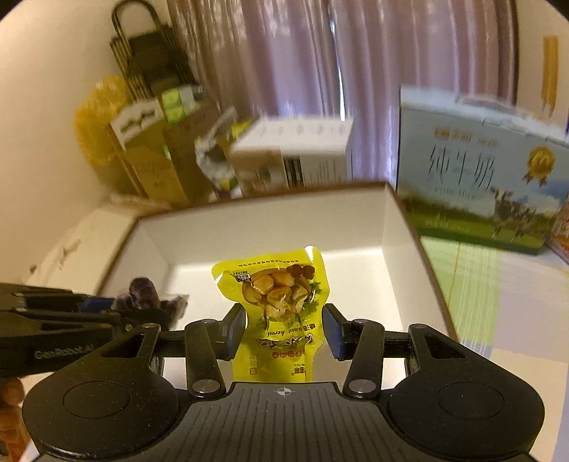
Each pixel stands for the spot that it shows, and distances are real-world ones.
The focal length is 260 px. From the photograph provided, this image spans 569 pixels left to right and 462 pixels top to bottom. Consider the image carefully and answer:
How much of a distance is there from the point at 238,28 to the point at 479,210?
1.495 meters

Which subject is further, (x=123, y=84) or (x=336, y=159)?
(x=123, y=84)

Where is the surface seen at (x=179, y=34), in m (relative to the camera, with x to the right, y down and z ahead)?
(-0.709, -1.434, 1.267)

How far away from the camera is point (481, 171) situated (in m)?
0.259

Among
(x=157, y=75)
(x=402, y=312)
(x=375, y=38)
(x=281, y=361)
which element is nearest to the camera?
(x=281, y=361)

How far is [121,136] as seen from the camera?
1045mm

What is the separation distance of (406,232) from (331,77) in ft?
3.813

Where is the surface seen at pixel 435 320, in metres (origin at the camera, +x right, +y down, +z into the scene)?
(0.125, 0.061, 0.188)

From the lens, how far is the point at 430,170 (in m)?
0.295

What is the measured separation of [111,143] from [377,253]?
134.2 cm

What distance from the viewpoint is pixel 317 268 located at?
0.164 metres

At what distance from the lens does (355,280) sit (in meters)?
0.344

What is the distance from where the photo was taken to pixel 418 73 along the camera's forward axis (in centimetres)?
91.6

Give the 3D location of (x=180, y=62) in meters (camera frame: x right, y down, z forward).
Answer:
(-0.702, -1.248, 1.389)

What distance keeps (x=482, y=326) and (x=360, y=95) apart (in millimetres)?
1207

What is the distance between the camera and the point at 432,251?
353 mm

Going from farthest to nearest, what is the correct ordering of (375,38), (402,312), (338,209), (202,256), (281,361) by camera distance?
(375,38)
(202,256)
(338,209)
(402,312)
(281,361)

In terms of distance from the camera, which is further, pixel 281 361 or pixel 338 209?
pixel 338 209

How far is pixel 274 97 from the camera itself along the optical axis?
4.438 ft

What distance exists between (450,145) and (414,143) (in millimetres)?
47

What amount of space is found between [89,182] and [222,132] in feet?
3.059

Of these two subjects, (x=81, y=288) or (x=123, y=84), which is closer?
(x=81, y=288)

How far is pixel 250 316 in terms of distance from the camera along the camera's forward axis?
0.147m
